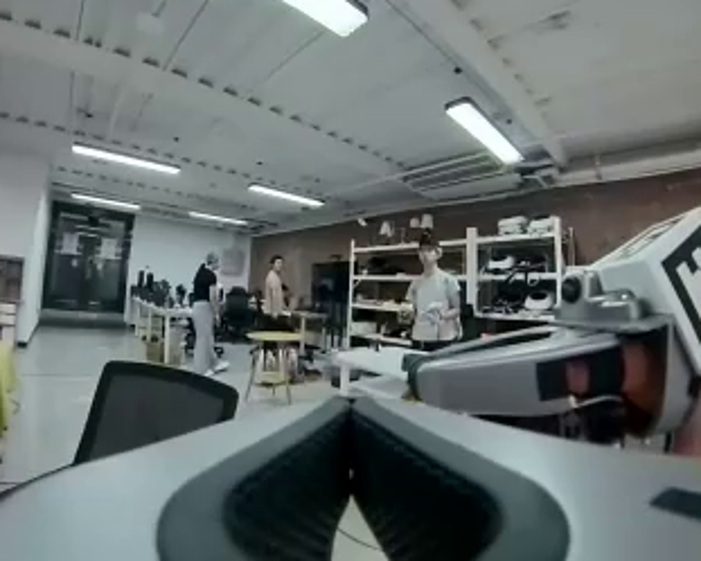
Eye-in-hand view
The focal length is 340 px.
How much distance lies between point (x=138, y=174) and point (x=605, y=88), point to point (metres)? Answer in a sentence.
The distance from point (x=138, y=174) to point (x=605, y=88) is 5.59 m.
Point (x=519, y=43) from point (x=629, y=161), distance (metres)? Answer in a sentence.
The distance from point (x=519, y=43) to point (x=629, y=161) is 2.21 m.
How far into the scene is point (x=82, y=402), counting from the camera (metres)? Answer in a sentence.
In camera coordinates, point (x=82, y=402) has a depth of 2.62 m.
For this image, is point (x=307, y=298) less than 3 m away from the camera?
Nope.
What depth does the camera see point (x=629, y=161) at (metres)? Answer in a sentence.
The range from the camera to point (x=629, y=161) is 2.97 m.
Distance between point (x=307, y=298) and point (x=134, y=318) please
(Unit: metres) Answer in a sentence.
The Euclidean distance from point (x=307, y=298) to point (x=134, y=318) measures 2.68 m.
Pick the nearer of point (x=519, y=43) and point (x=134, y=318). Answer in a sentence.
Between point (x=519, y=43) and point (x=134, y=318), the lens is nearest to point (x=519, y=43).
